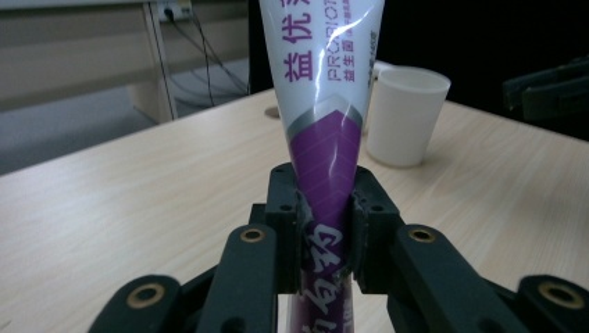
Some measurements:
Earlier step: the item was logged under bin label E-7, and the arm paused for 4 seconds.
Q: Find the distance between the spot at (356, 188) and the camera. [metres]
A: The camera is 0.080 m from the spot at (356, 188).
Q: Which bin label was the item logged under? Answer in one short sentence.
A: The item was logged under bin label E-7.
Q: The spot at (307, 14) — depth (metres)?
A: Depth: 0.076 m.
Q: Depth reading at the white cup at pixel (404, 114) (metres)?
A: 0.316 m or so.
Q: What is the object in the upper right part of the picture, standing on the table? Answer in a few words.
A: A white cup
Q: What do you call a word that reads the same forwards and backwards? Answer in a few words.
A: A palindrome
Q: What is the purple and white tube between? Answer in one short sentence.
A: The purple and white tube is between the gripper's black fingers.
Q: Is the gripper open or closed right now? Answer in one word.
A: Closed
